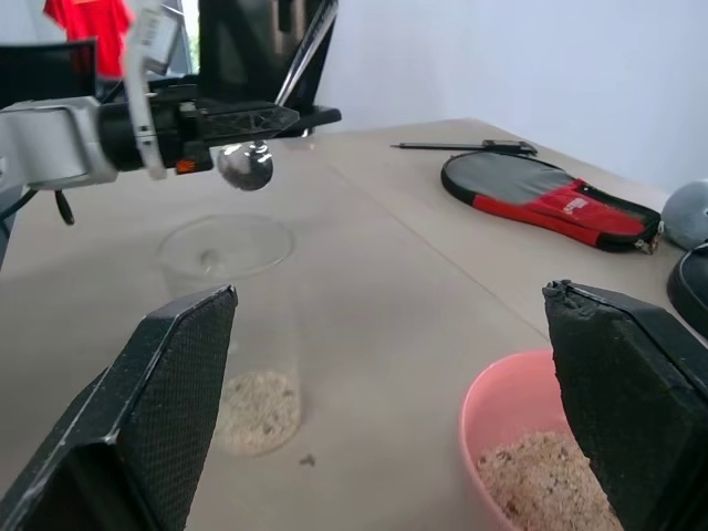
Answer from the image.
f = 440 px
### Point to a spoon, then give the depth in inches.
(246, 165), 13.6 inches

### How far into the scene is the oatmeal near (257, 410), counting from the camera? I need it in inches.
10.6 inches.

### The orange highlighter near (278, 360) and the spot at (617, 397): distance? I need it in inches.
No orange highlighter in this image.

